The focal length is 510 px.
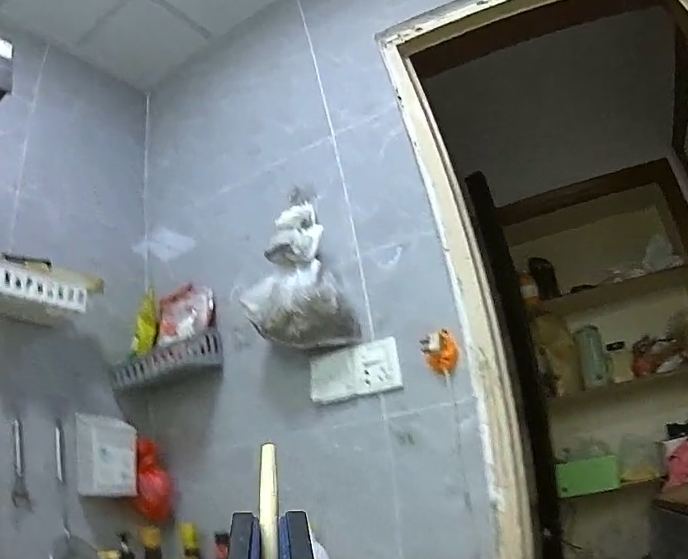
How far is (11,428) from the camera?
77.3 cm

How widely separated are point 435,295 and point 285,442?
38.5cm

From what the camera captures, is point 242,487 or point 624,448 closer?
point 242,487

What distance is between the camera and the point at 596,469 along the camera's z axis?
1.597 m

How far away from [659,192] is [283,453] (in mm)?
1913

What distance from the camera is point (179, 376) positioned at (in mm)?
1039

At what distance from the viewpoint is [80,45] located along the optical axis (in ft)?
4.146

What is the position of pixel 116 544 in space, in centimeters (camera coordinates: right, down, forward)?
(-46.5, 53.8, 86.6)

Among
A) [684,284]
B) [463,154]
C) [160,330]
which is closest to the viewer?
[160,330]

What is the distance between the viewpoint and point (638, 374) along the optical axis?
175.0cm

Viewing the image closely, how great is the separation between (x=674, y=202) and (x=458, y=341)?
159.9 cm

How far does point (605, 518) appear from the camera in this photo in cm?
163.5

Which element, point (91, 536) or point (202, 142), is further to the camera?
point (202, 142)

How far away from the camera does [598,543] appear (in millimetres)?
1606

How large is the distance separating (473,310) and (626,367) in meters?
1.355

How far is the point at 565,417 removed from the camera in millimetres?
1865

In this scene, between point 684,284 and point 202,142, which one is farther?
point 684,284

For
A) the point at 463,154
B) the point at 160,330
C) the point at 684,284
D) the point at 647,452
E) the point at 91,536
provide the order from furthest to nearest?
the point at 463,154
the point at 684,284
the point at 647,452
the point at 160,330
the point at 91,536

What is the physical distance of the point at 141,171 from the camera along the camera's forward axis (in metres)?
1.368

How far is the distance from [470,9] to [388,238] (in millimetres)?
584

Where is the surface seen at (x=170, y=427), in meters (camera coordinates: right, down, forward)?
(-0.388, 0.326, 1.055)

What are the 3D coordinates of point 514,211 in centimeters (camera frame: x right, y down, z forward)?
(74.4, -32.1, 213.2)

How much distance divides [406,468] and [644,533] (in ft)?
4.749
